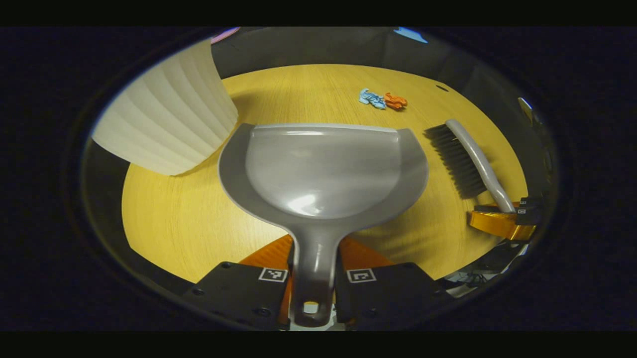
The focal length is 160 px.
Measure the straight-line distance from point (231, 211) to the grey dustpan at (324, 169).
About 13.0 centimeters.
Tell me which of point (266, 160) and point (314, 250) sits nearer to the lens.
Point (314, 250).
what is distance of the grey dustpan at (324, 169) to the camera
About 18.6 centimeters.
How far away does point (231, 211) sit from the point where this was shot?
About 17.1 centimeters.
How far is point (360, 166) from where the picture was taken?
About 18.6 centimeters.
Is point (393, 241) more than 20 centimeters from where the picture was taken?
No.
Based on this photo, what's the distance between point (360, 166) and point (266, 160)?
About 11.7 centimeters.
